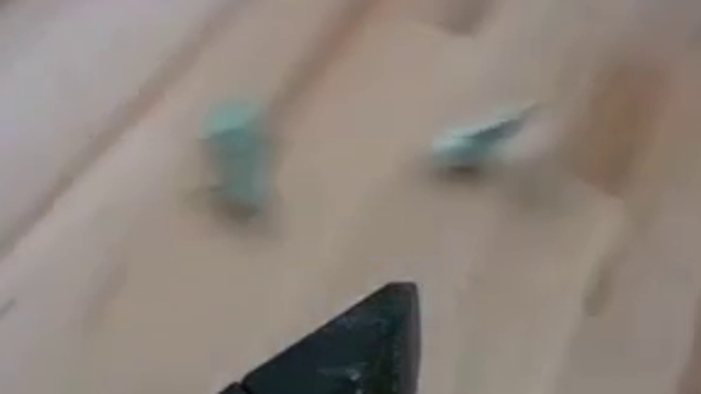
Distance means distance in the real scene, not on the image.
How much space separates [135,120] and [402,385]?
24.4 cm

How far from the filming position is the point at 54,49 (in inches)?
13.12

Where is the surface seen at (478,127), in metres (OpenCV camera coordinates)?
(0.054, -0.029, 0.329)

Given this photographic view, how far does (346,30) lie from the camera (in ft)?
1.16

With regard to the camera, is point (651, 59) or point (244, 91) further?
point (651, 59)

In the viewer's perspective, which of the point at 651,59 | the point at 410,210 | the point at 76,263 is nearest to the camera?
the point at 76,263

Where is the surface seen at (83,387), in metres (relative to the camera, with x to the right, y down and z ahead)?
(-0.079, 0.059, 0.265)

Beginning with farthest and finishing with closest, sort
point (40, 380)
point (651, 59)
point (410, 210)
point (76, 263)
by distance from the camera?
1. point (651, 59)
2. point (410, 210)
3. point (76, 263)
4. point (40, 380)

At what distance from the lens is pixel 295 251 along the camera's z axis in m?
0.29

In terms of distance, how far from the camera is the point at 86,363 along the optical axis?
0.881ft

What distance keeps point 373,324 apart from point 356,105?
0.24 meters

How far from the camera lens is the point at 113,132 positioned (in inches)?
12.43

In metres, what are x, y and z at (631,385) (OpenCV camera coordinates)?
(0.102, 0.069, 0.275)

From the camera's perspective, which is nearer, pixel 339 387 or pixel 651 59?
pixel 339 387

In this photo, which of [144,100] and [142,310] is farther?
[144,100]

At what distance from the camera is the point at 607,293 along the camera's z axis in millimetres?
295

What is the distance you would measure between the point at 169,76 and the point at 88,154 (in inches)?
1.75

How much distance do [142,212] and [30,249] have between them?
0.117 feet

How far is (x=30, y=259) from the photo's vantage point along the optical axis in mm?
287

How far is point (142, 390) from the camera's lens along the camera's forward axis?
0.869ft

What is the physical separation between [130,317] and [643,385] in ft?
0.59

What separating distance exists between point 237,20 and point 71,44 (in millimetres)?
63

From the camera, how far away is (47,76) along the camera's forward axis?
327 mm
